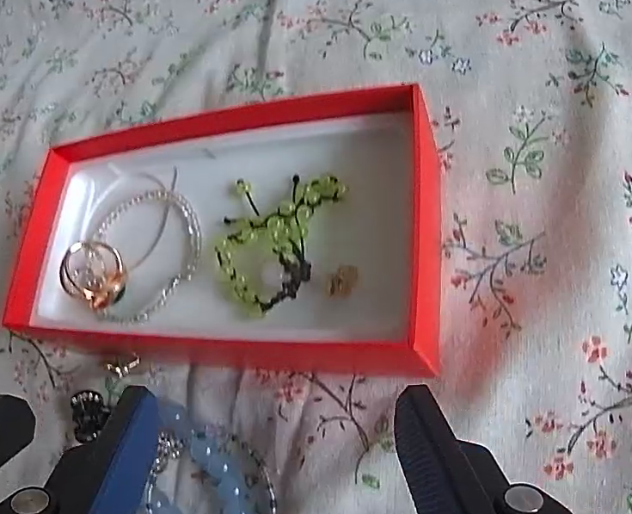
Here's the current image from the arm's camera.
Question: How far into the scene is the surface at column 418, row 320, counting from the camera (inches)? Round it.
Answer: 6

Question: Order the surface at column 79, row 183 and the surface at column 420, row 445 by distance to the camera: which is closest?
Answer: surface at column 420, row 445

Question: What's the z-distance of the surface at column 102, row 384 from the camera (inches)? Round it.
Answer: 10

Question: Who's closer to the camera, the surface at column 609, row 195 or the surface at column 44, row 476?
Answer: surface at column 609, row 195

